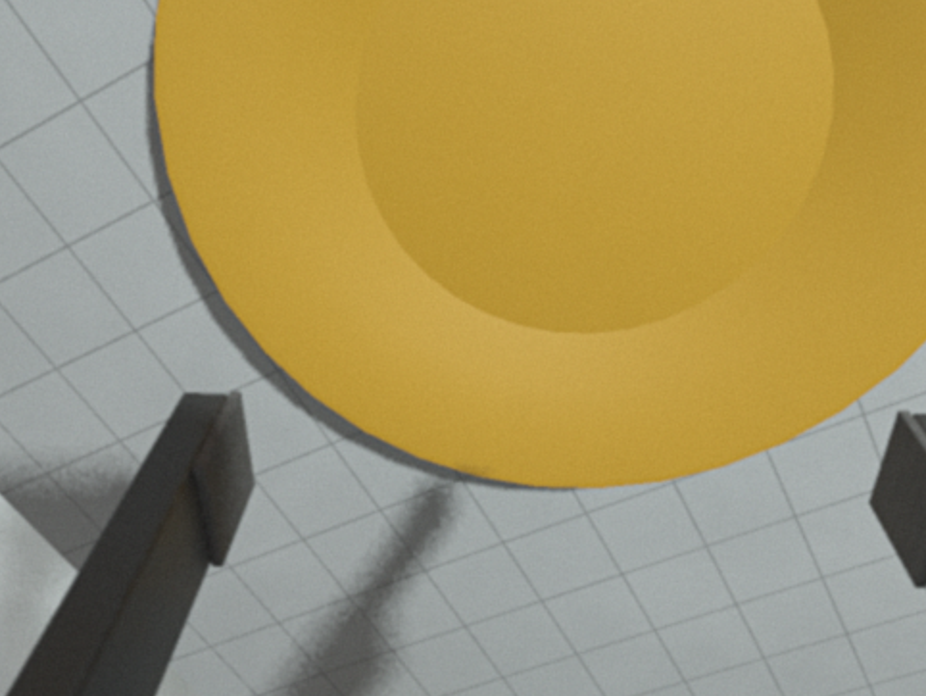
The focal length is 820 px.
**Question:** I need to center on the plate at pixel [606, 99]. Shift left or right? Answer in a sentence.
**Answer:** For alignment with the plate at pixel [606, 99], the direction of travel is right.

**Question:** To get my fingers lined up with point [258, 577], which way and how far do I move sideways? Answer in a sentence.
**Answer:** The arm's lateral step to align the jaws with point [258, 577] is 10.1 cm to the left.

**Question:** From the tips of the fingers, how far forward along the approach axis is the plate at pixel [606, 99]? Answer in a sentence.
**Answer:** The plate at pixel [606, 99] lies ahead of the gripper tips, along the gripper axis, by 13.4 cm.

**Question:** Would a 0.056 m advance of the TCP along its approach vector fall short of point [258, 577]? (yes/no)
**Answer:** yes

